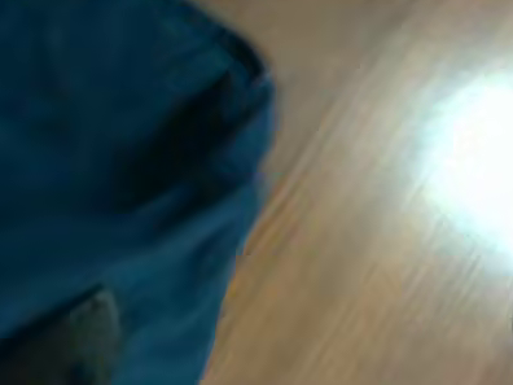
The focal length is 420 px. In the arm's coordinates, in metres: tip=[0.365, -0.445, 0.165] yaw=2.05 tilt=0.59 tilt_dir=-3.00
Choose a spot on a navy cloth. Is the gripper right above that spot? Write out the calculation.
Navy cloth: at (90, 96)
Going straight down, the gripper lands at: (257, 236)
Offset right in the picture: about -0.099 m
Offset up in the picture: about 0.080 m
Picture right, in the arm's axes = (cos(yaw), sin(yaw)) = (cos(2.05), sin(2.05)) = (-0.461, 0.887)
Picture up, in the arm's axes = (-sin(yaw), cos(yaw)) = (-0.887, -0.461)
Move = offset right * picture right + offset up * picture up = -0.099 * (-0.461, 0.887) + 0.080 * (-0.887, -0.461) = (-0.025, -0.125) m
Goal = tip + move = (0.365, -0.445) + (-0.025, -0.125) = (0.340, -0.570) m
Distance to move = sqrt((-0.025)^2 + (-0.125)^2) = 0.127 m
Lined up (within 0.02 m)? 0.127 >= 0.02, so no
